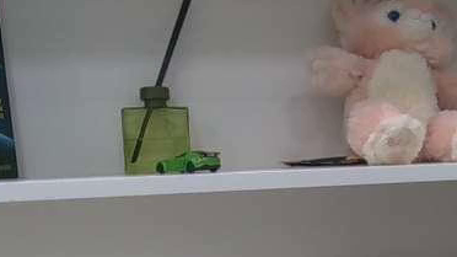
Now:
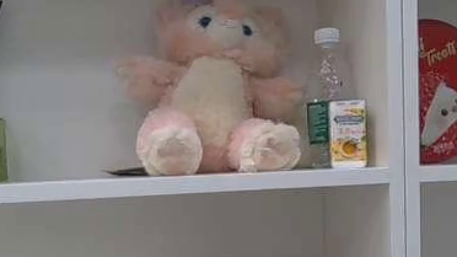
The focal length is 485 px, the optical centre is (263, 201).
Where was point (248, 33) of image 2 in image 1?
[434, 27]
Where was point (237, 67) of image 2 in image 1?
[424, 60]
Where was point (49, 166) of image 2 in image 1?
[228, 157]
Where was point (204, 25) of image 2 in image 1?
[393, 19]
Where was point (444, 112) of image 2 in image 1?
out of view
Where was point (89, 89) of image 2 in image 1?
[266, 82]
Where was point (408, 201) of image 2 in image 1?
out of view
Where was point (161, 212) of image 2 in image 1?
[330, 202]
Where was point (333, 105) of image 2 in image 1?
out of view
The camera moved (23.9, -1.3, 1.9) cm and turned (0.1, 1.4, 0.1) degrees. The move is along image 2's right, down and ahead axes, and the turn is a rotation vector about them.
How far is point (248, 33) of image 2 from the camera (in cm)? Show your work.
In image 1: (434, 27)
Lens distortion: small
With the camera's turn undone = (434, 27) rotated by (-0.1, -1.4, -0.1) degrees = (420, 29)
Shift in x = 420 - 248 = 172 px
Pixels from centre = 420 - 263 = 157 px
Depth = (focal length * move right - pixels from centre * move ahead) / shift = (485 * 23.9 - 157 * 1.9) / 172 = (11591.5 - 298.3) / 172 = 11293.2 / 172 = 65.7 cm
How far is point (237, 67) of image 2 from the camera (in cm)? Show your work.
In image 1: (424, 60)
Lens distortion: small
With the camera's turn undone = (424, 60) rotated by (-0.1, -1.4, -0.1) degrees = (411, 62)
Shift in x = 411 - 237 = 174 px
Pixels from centre = 411 - 263 = 148 px
Depth = (focal length * move right - pixels from centre * move ahead) / shift = (485 * 23.9 - 148 * 1.9) / 174 = (11591.5 - 281.2) / 174 = 11310.3 / 174 = 65.0 cm
